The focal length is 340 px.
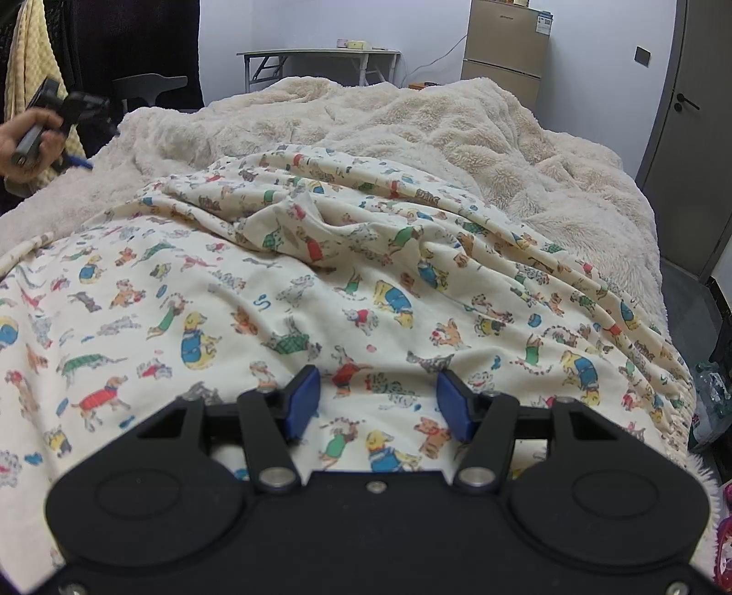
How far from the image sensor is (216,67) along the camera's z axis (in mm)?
1846

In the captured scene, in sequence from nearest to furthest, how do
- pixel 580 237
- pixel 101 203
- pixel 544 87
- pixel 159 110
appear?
1. pixel 580 237
2. pixel 101 203
3. pixel 159 110
4. pixel 544 87

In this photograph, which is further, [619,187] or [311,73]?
[311,73]

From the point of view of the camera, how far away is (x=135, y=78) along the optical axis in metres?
1.009

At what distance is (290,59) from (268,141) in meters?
1.944

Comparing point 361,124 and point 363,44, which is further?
point 363,44

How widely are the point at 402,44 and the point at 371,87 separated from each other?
0.967 meters

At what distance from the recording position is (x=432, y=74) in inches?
67.46

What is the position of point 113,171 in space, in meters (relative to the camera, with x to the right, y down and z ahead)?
(-0.651, -0.313, 0.605)

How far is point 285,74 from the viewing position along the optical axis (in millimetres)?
2038

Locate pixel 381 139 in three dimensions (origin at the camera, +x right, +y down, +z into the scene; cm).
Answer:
(0.6, -23.3, 46.2)

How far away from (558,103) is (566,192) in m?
1.487

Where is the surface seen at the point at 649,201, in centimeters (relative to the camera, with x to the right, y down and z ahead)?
(158.9, -56.9, 144.5)

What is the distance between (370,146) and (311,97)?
0.965 metres

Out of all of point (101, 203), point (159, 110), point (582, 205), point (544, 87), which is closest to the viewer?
point (582, 205)

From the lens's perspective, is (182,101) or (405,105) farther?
(182,101)

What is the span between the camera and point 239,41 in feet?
6.168

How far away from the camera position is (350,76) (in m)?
1.764

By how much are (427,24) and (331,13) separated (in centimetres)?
70.7

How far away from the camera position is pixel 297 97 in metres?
1.168

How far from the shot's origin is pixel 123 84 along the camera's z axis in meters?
1.013

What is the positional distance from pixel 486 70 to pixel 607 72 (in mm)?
754

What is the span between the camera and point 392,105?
1.844 ft
